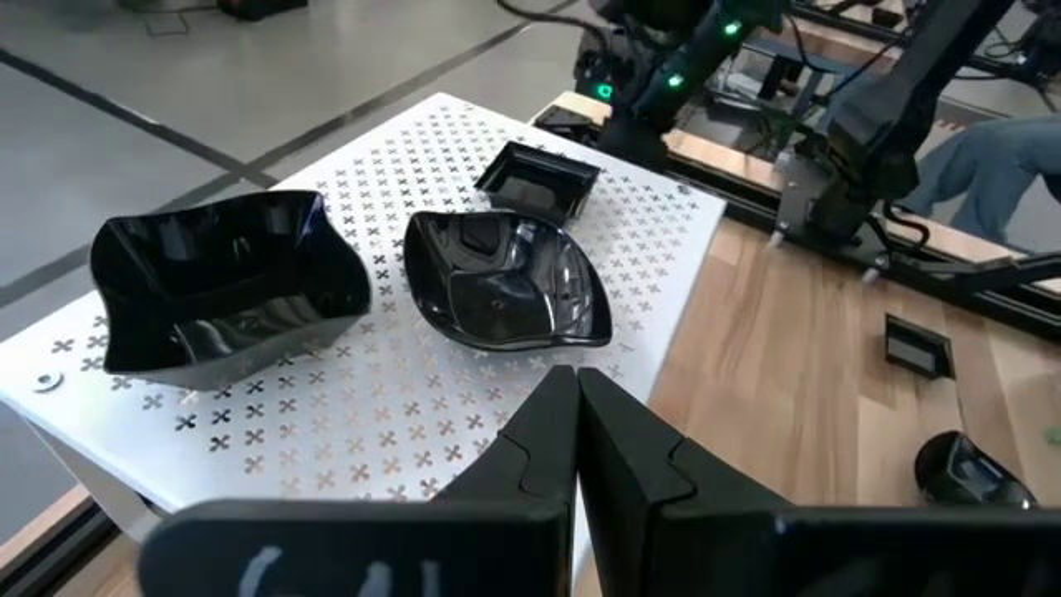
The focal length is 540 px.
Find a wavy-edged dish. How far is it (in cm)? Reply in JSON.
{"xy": [504, 284], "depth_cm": 24.7}
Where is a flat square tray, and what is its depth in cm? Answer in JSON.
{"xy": [534, 176], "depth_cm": 33.4}
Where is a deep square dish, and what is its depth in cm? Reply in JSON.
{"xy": [224, 286], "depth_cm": 23.4}
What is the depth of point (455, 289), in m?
0.24
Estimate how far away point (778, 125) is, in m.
2.47
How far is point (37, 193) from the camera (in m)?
1.72
